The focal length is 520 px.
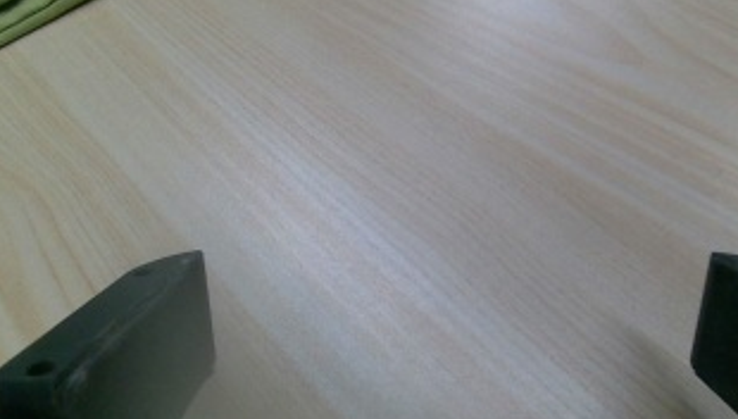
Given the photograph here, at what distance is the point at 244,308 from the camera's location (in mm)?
119

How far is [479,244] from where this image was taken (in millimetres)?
125

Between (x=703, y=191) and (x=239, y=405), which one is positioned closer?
(x=239, y=405)

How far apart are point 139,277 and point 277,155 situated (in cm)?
7.0

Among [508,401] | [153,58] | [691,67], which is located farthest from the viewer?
[153,58]

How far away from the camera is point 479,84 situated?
0.155 metres

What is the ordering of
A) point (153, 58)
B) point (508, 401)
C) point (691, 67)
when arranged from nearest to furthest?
point (508, 401)
point (691, 67)
point (153, 58)

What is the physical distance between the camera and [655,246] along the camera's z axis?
12.0cm

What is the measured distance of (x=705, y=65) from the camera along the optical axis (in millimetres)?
153

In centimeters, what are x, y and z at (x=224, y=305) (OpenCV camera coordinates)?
(-3.3, 2.2, 12.0)

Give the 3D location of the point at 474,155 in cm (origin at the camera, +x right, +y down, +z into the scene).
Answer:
(2.9, -1.4, 14.0)

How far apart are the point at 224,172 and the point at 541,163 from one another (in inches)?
3.36

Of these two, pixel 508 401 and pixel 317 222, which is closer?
pixel 508 401

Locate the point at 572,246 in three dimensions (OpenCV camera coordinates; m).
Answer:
(0.050, 0.009, 0.123)

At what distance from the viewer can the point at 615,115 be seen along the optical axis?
145 mm

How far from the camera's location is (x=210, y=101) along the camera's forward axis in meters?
0.160

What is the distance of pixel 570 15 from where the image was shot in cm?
17.1

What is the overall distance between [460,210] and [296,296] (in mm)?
46

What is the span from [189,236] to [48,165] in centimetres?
5.1

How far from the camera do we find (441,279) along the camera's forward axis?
0.396 ft

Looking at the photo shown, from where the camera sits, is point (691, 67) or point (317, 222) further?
point (691, 67)

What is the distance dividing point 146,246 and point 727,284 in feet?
0.407
